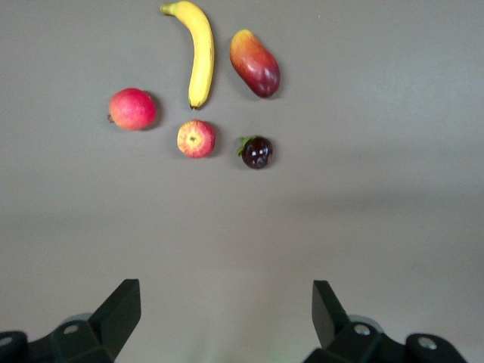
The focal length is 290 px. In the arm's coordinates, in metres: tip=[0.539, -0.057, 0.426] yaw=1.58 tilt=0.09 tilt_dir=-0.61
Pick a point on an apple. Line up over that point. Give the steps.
Apple: at (196, 139)
Where the gripper would land: (250, 181)
Offset right in the image ≈ -0.092 m
Offset up in the image ≈ 0.086 m
Image right, in the arm's axes = (cos(yaw), sin(yaw)) = (cos(1.58), sin(1.58)) = (-0.009, 1.000)
Image up, in the arm's axes = (-sin(yaw), cos(yaw)) = (-1.000, -0.009)
Move = offset right · image right + offset up · image up = -0.092 · (-0.009, 1.000) + 0.086 · (-1.000, -0.009) = (-0.085, -0.093) m
Goal = tip + move = (0.539, -0.057) + (-0.085, -0.093) = (0.454, -0.150) m
Length of the move = √((-0.085)² + (-0.093)²) = 0.126 m
Already lined up (within 0.02 m)? 0.126 ≥ 0.02, so no
